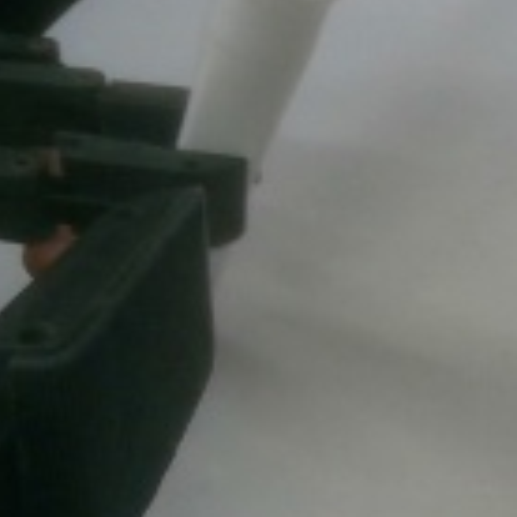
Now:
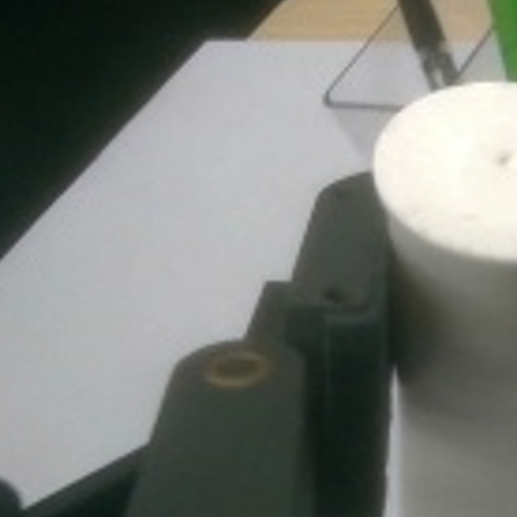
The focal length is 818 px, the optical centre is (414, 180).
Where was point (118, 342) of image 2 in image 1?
out of view
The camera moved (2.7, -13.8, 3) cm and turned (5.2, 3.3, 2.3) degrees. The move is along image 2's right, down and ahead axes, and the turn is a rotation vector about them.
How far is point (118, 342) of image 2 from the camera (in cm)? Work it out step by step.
Same point in image 1: out of view, so can't triangulate
Depth ≈ 39.6 cm
